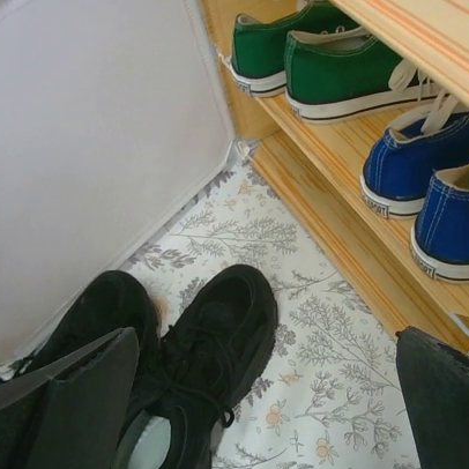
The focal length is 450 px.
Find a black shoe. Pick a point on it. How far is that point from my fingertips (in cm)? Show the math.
Where the fingertips would meet: pixel (265, 339), depth ~ 14.9 cm
Black shoe: pixel (215, 351), depth ~ 41.9 cm
Forward = object depth - fingertip depth = 41.9 - 14.9 = 27.0 cm
Right of the fingertips ~ -4.8 cm
Down from the fingertips ~ 4.5 cm
Straight-line distance = sqrt(forward**2 + right**2 + down**2) = sqrt(27.0**2 + (-4.8)**2 + 4.5**2) = 27.8 cm
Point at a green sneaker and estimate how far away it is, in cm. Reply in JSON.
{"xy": [257, 62], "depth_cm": 42.6}
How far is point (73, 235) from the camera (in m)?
0.481
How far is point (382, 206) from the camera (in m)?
0.353
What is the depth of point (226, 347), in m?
0.426
